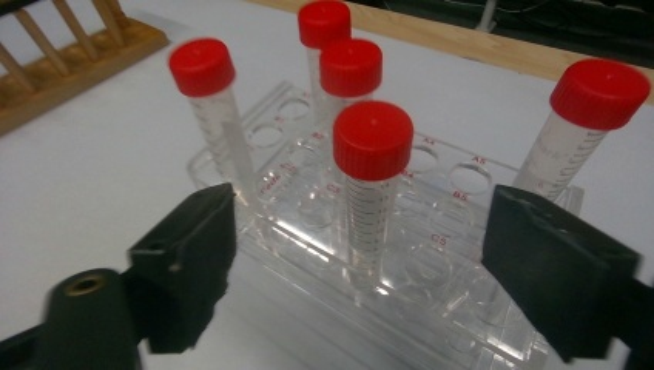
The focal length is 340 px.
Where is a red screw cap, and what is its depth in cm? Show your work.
Pixel: (201, 65)
Endpoints: (174, 76), (230, 58)
Size in the image = √((230 − 174)² + (76 − 58)²) = 59 px
Actual size ≈ 1.9 cm
Depth = focal length × actual size / size in the image = 340 × 1.9 / 59 = 10.9 cm
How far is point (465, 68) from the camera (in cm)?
31.5
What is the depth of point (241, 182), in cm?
15.1
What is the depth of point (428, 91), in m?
0.30
